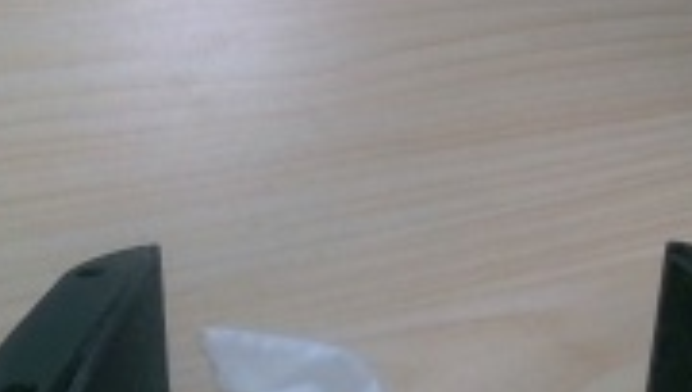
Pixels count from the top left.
what is distance of the point at (678, 186) to the camera
I need it in inches. -> 10.8 inches
Looking at this photo, what's the depth of the point at (132, 13)? I need it in inches. -> 10.8 inches
Tell me the distance between the point at (605, 332) and the point at (678, 186). I need it in inches. -> 2.9 inches
How far away from the viewer does the point at (317, 1) sit? I need it in inches. -> 11.8 inches
Give me the depth of the point at (605, 332). I need it in inches. -> 8.8 inches
